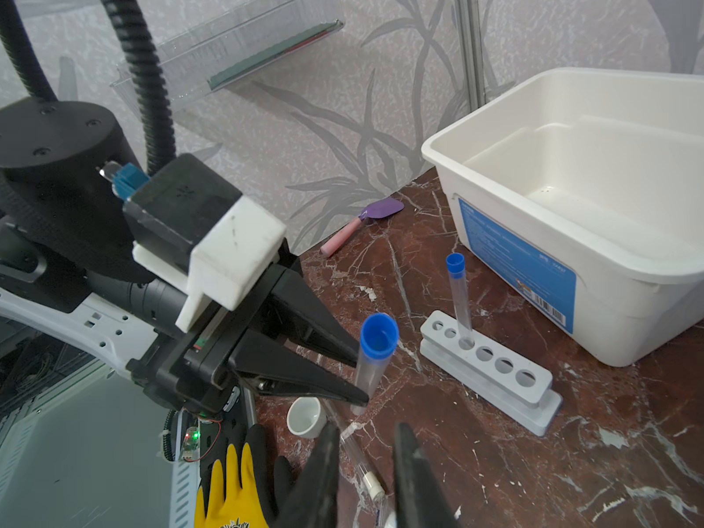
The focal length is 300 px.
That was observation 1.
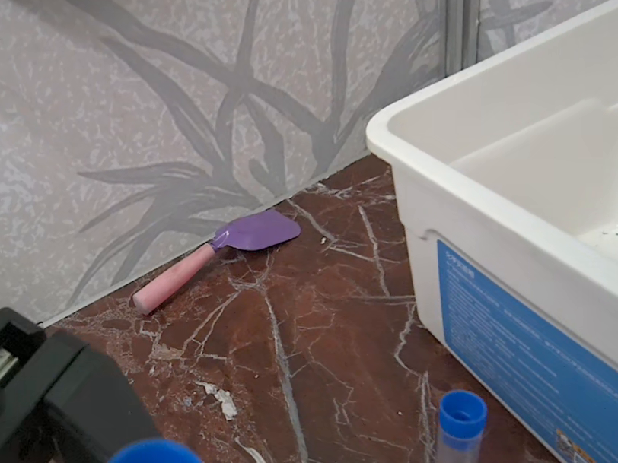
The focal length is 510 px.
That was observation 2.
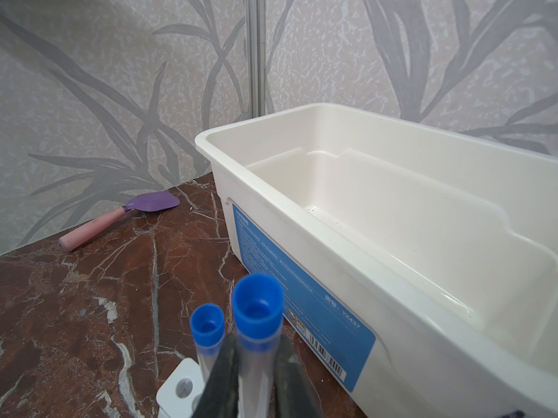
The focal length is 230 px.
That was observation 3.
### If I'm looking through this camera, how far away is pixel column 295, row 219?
15.6 cm.

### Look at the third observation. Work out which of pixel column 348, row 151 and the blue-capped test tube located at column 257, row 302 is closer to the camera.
The blue-capped test tube located at column 257, row 302.

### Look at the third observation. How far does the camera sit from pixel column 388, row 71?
43.6 cm.

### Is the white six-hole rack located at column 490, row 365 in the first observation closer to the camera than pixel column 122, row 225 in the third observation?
Yes.

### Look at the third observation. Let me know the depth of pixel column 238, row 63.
59.2 cm.

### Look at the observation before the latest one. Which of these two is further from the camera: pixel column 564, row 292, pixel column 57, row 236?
Pixel column 57, row 236.

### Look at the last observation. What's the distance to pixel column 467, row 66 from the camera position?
36.8 cm.

